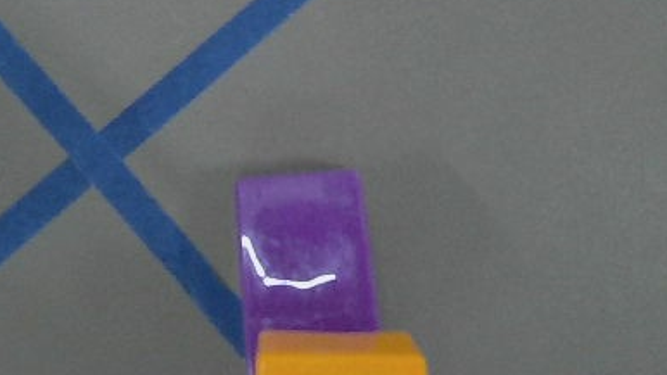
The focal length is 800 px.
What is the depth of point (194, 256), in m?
0.214
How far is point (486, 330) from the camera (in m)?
0.214
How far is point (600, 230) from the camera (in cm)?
21.4
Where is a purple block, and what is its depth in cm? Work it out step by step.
Pixel: (304, 254)
Opposite edges: (240, 277), (371, 266)
Span in pixels = √((371 - 240)² + (277 - 266)²) = 131 px
Real span ≈ 3.1 cm
Depth = focal length · real span / span in pixels = 800 · 3.1 / 131 = 18.9 cm
